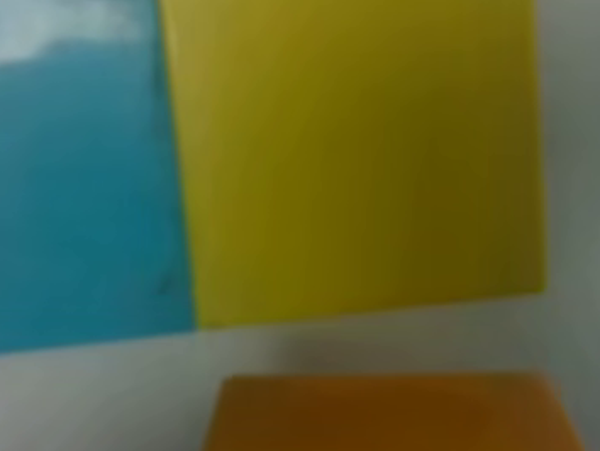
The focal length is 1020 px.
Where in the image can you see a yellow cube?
(350, 128)

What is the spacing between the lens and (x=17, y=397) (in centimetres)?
15.2

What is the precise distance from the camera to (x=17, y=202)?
0.438 feet

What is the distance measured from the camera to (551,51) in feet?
0.51

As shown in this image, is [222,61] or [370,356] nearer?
[222,61]

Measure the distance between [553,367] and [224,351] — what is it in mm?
53

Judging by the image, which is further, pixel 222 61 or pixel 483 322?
pixel 483 322

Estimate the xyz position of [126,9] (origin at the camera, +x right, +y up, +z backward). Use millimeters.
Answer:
(-22, 27, -130)

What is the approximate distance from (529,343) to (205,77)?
6.9cm

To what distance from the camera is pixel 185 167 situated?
0.13 m

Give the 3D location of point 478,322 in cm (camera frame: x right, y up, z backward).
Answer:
(2.8, -1.5, -16.1)

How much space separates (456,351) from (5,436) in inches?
2.76

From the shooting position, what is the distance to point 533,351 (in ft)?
0.53

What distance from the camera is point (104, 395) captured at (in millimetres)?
154

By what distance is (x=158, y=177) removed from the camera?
5.25 inches

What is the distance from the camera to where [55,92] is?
0.13 metres
